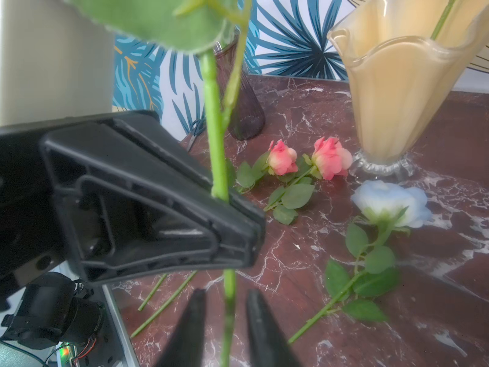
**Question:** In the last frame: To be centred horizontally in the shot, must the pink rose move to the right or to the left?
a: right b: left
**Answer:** b

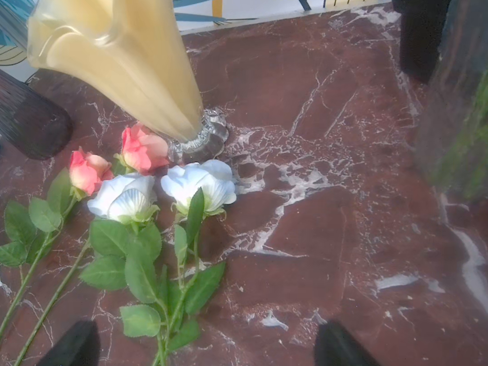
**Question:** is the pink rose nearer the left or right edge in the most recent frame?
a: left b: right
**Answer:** a

